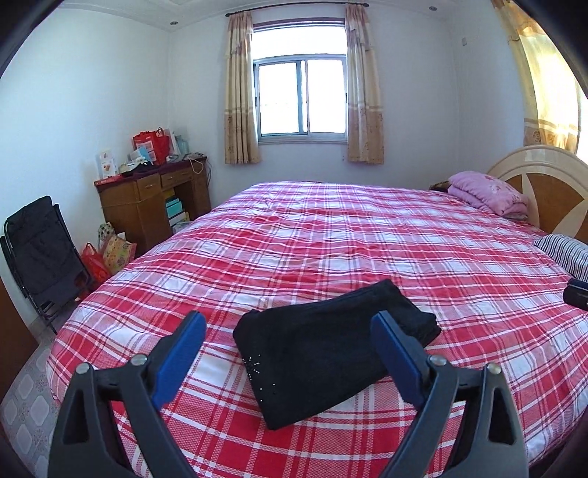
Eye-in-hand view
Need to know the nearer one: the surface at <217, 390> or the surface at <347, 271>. the surface at <217, 390>
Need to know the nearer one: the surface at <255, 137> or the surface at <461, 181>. the surface at <461, 181>
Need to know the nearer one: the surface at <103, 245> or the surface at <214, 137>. the surface at <103, 245>
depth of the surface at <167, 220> about 5.9 ft
